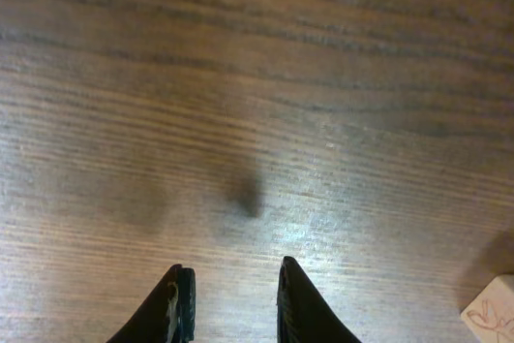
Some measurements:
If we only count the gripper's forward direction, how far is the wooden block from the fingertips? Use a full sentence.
For the fingertips to be even with the wooden block, the arm must advance 23 millimetres.
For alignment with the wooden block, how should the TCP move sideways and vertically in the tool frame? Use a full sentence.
The gripper is lined up with the wooden block once it moves 119 millimetres right and 44 millimetres down.
